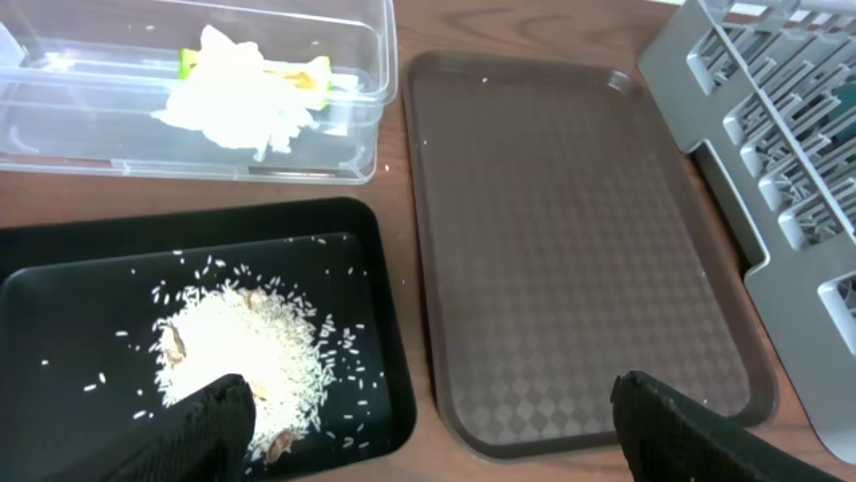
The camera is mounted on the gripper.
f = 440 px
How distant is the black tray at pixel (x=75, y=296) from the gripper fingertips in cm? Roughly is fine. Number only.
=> 32
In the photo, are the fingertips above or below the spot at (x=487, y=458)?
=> above
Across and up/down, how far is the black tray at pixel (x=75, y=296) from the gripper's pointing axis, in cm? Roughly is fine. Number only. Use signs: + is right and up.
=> (-25, -9)
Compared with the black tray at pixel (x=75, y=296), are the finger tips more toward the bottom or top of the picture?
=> bottom
